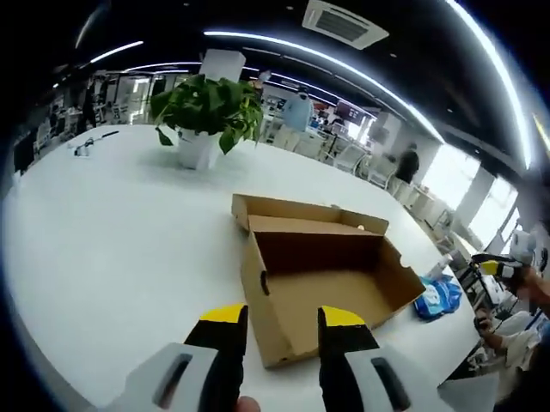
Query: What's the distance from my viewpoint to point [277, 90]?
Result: 190.1 inches.
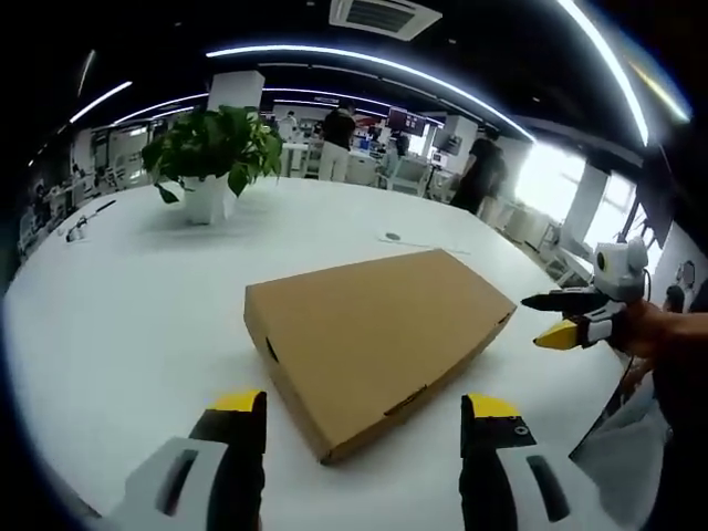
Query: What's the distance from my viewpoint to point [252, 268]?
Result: 14.4 inches.
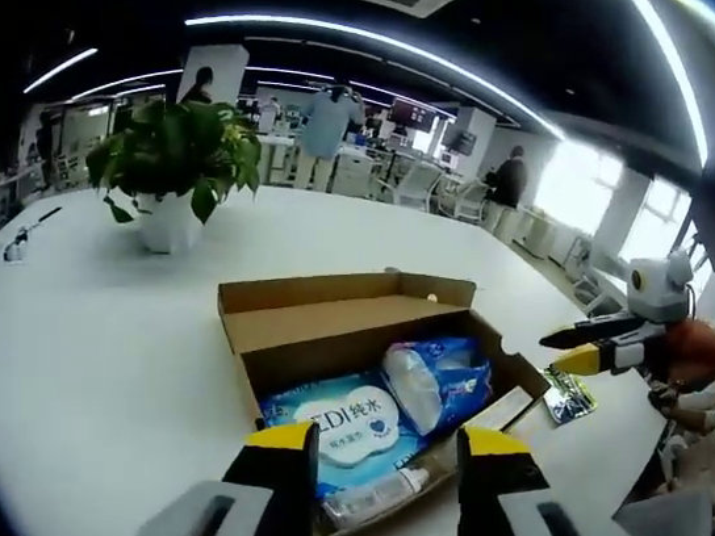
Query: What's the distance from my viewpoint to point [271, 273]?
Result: 18.8 inches.
